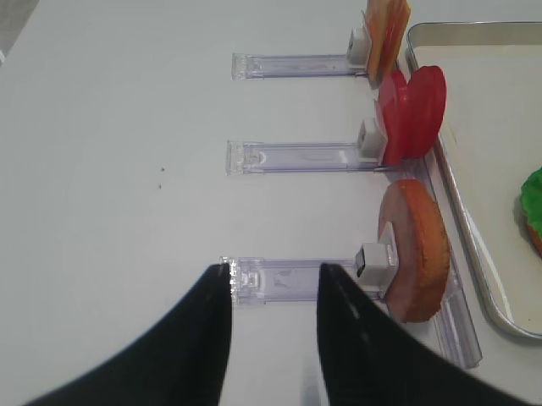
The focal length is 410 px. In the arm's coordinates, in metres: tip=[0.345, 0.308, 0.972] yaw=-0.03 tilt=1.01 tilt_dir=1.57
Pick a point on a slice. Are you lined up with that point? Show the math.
Slice: pixel (415, 293)
Where the gripper would land if it went straight down: (287, 401)
Offset right in the picture ≈ 0.079 m
Offset up in the picture ≈ 0.045 m
Picture right, in the arm's axes = (cos(yaw), sin(yaw)) = (cos(-0.03), sin(-0.03)) = (1.000, -0.030)
Picture up, in the arm's axes = (-sin(yaw), cos(yaw)) = (0.030, 1.000)
Move = offset right × picture right + offset up × picture up = 0.079 × (1.000, -0.030) + 0.045 × (0.030, 1.000) = (0.080, 0.043) m
Goal = tip + move = (0.345, 0.308) + (0.080, 0.043) = (0.425, 0.351) m
Length of the move = √(0.080² + 0.043²) = 0.091 m
Lined up (within 0.02 m)? 0.091 ≥ 0.02, so no
